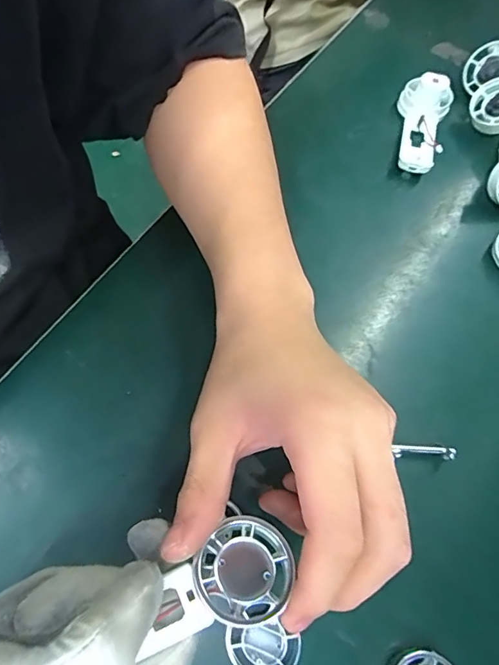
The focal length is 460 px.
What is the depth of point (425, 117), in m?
0.355
